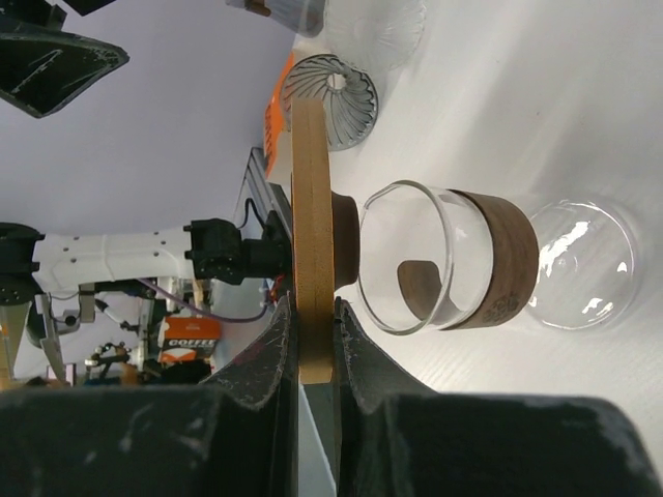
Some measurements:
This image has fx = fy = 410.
What's the depth to the surface at (177,107)?
A. 760 mm
B. 514 mm
A
What is the depth value of the surface at (501,136)?
A. 591 mm
B. 294 mm
B
How far back from the lens is the surface at (374,171)?
A. 444 mm
B. 271 mm
A
What's the camera's distance to the surface at (110,96)?
A. 1444 mm
B. 709 mm
C. 2940 mm
B
Is the surface at (104,17) further away from the camera than the surface at (652,183)?
A. Yes
B. No
A
Depth to the surface at (137,171), please.
A. 814 mm
B. 1751 mm
A
Based on this photo, what's the distance between the surface at (177,107) and the surface at (110,96)?
A. 113 mm
B. 56 mm
C. 228 mm
A
